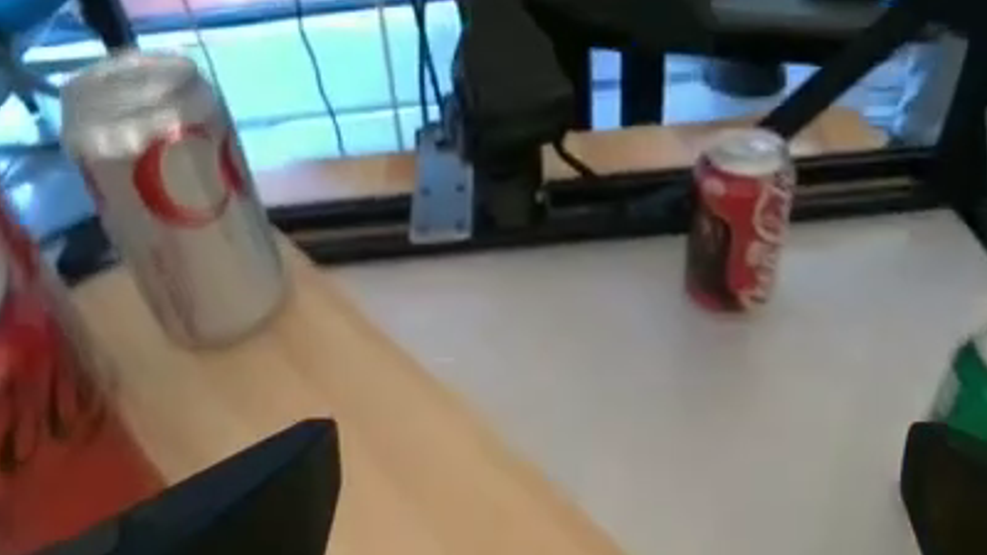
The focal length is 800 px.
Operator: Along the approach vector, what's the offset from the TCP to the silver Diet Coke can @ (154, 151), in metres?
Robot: Estimated 0.212 m.
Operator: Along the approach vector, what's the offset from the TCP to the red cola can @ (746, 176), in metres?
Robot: Estimated 0.402 m.
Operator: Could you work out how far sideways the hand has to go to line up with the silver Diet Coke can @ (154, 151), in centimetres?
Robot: For the silver Diet Coke can @ (154, 151): 15.1 cm to the left.
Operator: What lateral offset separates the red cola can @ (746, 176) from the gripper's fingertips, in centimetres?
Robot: Best guess: 12.9 cm to the right.
